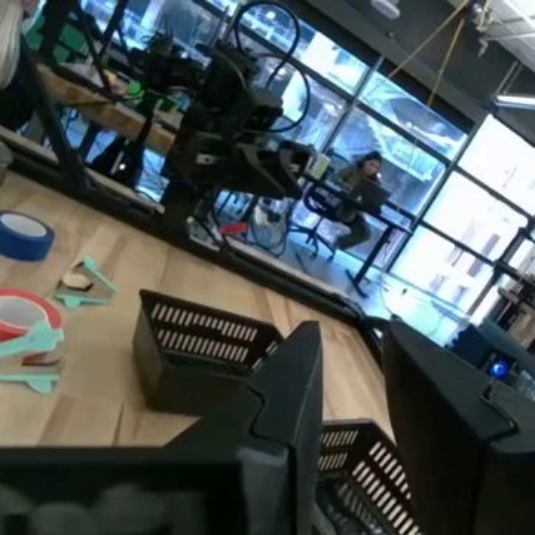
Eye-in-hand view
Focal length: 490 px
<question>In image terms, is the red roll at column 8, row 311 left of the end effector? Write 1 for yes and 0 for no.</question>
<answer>1</answer>
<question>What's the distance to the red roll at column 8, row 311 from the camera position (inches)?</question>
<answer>14.2 inches.</answer>
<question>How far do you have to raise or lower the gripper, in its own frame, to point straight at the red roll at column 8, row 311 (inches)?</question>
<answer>Down 4.0 inches.</answer>
